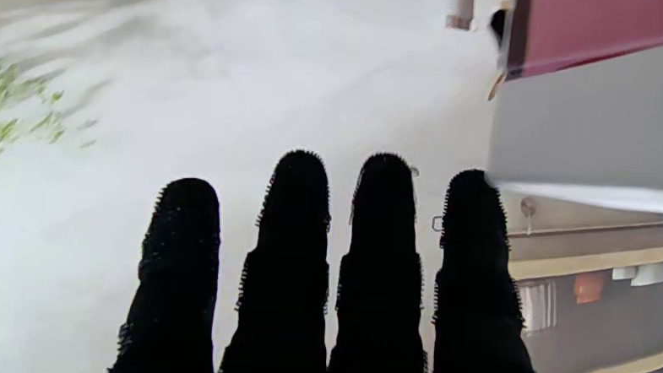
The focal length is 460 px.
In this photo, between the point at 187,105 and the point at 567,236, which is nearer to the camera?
the point at 187,105

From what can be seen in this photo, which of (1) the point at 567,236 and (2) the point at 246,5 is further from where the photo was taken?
(1) the point at 567,236

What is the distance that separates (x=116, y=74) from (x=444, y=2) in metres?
0.458

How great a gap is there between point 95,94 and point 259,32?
0.663ft

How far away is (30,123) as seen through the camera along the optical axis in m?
0.516

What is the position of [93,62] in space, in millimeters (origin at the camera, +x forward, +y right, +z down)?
(533, -262, -138)

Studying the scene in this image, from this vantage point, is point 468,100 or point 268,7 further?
point 468,100

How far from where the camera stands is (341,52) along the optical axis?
0.625 m

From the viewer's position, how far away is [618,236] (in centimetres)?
75.8

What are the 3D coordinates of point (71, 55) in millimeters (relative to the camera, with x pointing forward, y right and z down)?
(524, -282, -144)

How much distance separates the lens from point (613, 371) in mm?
761

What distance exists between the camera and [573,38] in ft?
0.353

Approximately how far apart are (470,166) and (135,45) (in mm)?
471

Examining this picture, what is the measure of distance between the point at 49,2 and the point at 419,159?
47.8 centimetres

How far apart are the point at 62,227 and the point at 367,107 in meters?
0.391

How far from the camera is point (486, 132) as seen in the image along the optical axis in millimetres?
690

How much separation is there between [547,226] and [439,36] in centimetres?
34.4

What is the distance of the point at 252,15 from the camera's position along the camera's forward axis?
1.926 ft

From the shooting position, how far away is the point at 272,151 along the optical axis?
23.63 inches

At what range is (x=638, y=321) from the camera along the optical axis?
78.0 cm

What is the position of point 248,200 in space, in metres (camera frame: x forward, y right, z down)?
(0.592, -0.102, 0.017)
